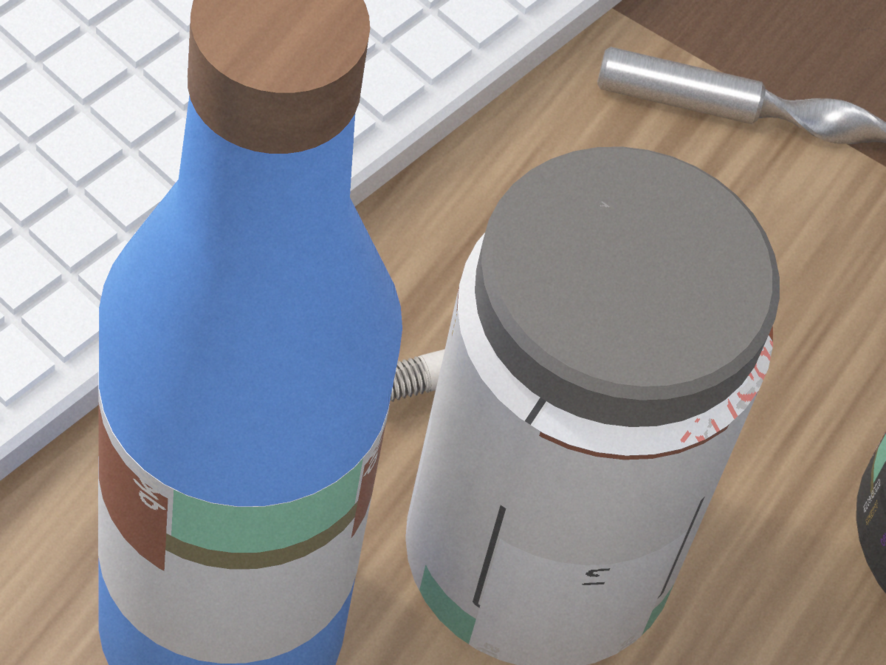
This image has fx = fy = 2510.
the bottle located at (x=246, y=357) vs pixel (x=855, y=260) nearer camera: bottle located at (x=246, y=357)
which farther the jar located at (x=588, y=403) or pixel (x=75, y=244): pixel (x=75, y=244)
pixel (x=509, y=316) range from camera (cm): 51
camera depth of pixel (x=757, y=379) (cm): 53
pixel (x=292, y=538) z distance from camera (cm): 52
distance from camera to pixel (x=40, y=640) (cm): 60
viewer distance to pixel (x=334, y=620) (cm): 58
